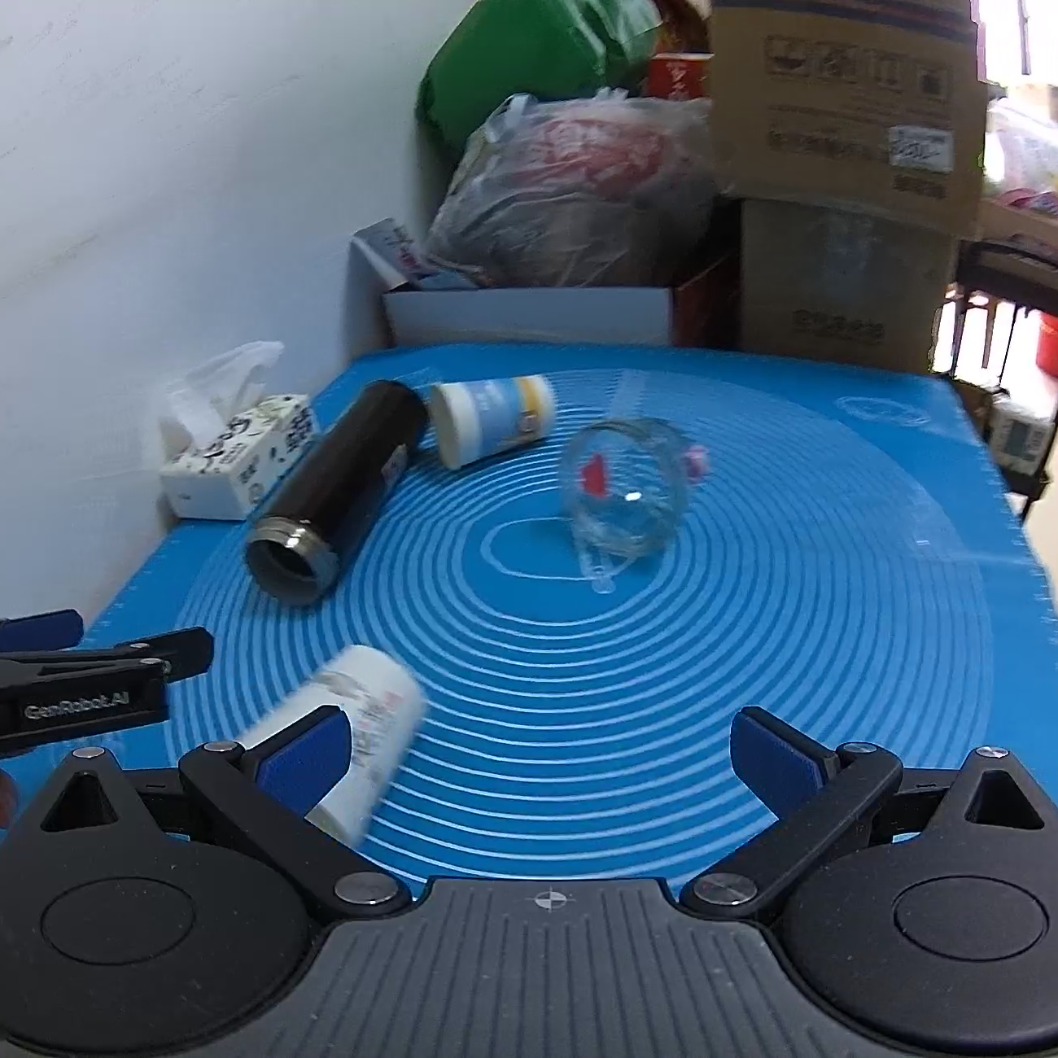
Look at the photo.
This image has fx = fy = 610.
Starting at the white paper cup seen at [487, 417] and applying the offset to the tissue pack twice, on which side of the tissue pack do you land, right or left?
left
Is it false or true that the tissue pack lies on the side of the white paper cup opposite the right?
true
